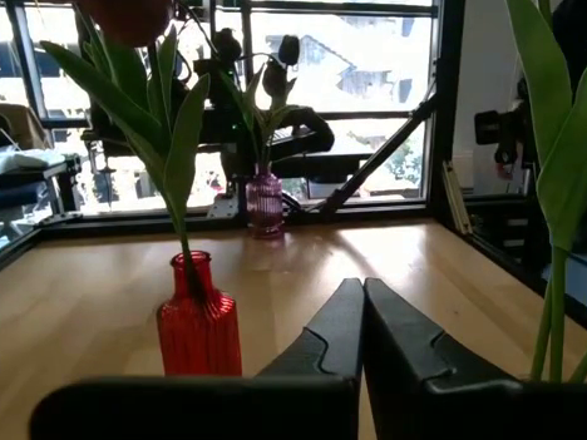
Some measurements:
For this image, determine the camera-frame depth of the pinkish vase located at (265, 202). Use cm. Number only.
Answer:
72.0
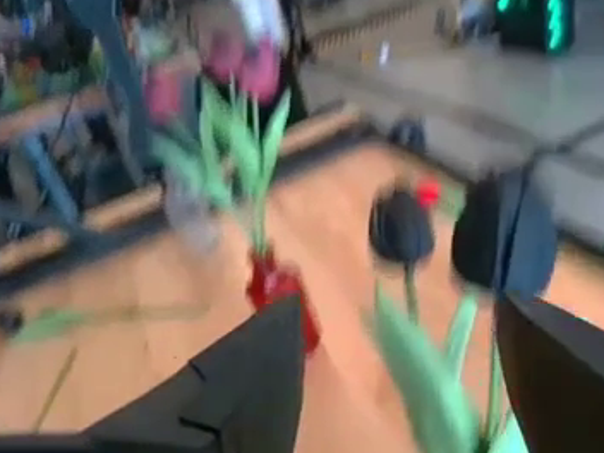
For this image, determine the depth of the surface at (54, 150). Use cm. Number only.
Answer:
212.5
